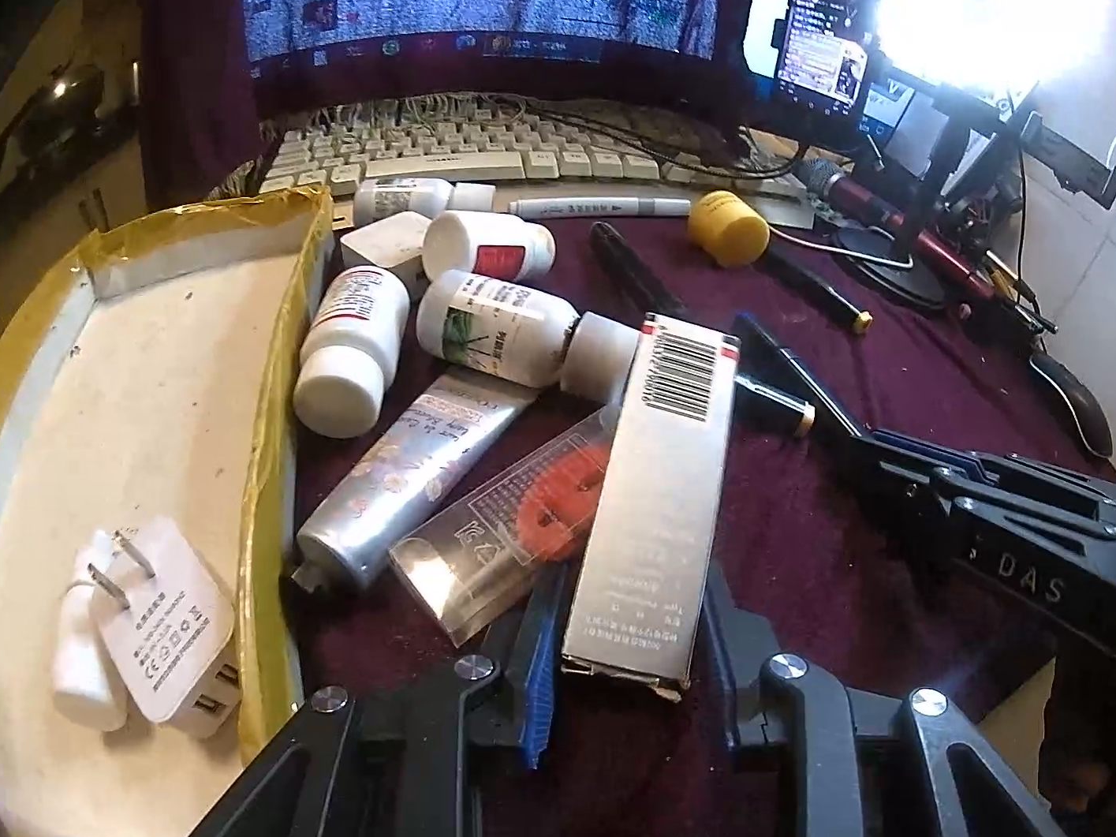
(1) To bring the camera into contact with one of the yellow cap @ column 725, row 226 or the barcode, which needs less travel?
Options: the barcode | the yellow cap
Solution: the barcode
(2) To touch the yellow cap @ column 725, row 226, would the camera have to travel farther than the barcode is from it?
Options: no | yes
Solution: yes
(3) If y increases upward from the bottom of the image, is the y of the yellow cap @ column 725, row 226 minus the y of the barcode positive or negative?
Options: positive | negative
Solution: positive
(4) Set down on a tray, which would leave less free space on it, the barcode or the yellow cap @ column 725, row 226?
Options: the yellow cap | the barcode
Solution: the yellow cap
